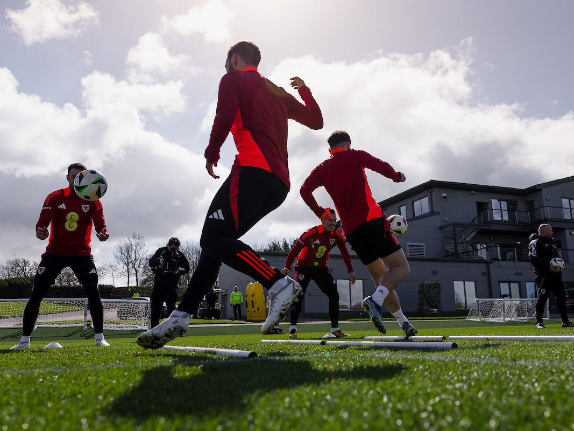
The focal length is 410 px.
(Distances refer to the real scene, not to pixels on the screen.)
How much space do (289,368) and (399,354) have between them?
0.91 meters

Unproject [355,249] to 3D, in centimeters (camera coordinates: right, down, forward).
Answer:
(82, 40, 479)

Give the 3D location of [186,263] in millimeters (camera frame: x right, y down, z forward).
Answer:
(-2167, 1039, 8884)

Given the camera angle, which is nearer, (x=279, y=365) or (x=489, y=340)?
(x=279, y=365)

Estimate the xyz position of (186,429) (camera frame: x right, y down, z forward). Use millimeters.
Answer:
(-251, 535, 1030)

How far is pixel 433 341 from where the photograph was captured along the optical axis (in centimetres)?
354

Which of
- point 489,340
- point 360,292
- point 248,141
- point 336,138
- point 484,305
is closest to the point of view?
point 248,141

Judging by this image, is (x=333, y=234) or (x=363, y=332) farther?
(x=363, y=332)

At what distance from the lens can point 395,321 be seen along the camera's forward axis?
16.2 metres

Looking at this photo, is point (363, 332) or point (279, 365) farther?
point (363, 332)

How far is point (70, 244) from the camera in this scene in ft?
17.0

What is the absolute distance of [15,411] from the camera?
1304 millimetres

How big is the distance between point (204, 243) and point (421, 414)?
85.0 inches

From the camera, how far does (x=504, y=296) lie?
32140mm

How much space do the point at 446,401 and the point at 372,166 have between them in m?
3.62

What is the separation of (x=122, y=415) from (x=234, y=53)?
2969mm

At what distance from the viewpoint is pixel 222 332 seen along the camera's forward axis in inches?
463

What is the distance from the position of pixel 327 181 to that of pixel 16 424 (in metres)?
4.03

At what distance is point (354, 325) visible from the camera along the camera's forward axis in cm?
1514

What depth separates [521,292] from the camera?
33535 millimetres

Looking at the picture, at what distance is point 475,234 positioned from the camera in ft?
119

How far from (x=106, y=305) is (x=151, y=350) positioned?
1154 cm

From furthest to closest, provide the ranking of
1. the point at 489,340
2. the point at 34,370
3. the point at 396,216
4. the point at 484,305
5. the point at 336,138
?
the point at 484,305 → the point at 396,216 → the point at 336,138 → the point at 489,340 → the point at 34,370
